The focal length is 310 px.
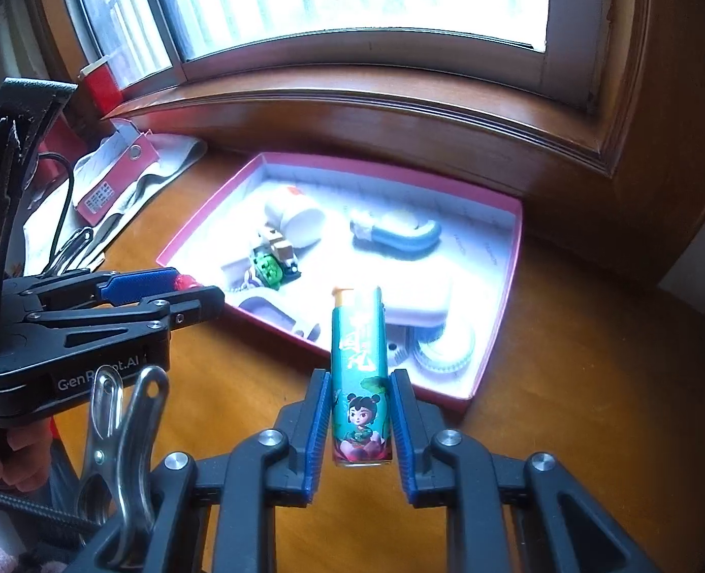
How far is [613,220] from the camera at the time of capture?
0.172m

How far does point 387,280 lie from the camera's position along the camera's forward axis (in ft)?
0.640

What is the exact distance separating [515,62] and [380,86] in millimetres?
134

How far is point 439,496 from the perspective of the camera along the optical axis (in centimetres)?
6.2

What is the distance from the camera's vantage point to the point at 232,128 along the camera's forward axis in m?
0.366

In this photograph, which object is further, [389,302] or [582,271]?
[582,271]

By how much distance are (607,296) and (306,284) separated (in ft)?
0.820

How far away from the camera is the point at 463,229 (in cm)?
25.1

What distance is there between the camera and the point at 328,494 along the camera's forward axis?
0.155 m

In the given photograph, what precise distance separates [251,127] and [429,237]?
0.273 meters

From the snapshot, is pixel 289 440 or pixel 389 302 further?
pixel 389 302

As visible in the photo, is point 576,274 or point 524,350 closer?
point 524,350

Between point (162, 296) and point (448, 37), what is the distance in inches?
12.85

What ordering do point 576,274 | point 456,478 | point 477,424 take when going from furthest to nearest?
point 576,274 → point 477,424 → point 456,478

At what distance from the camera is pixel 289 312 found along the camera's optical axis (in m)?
0.210

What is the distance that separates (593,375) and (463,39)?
1.034 feet

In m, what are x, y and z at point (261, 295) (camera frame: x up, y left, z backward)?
(-0.006, 0.066, -0.222)

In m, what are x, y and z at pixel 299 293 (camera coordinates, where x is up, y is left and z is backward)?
(-0.006, 0.040, -0.238)

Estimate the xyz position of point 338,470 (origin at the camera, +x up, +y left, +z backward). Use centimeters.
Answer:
(-10.9, 0.9, -16.3)

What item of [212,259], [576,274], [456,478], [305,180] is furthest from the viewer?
[305,180]

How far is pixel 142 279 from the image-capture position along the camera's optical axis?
0.526 ft

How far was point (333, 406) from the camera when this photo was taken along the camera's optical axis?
0.117 metres

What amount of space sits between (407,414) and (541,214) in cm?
21.1
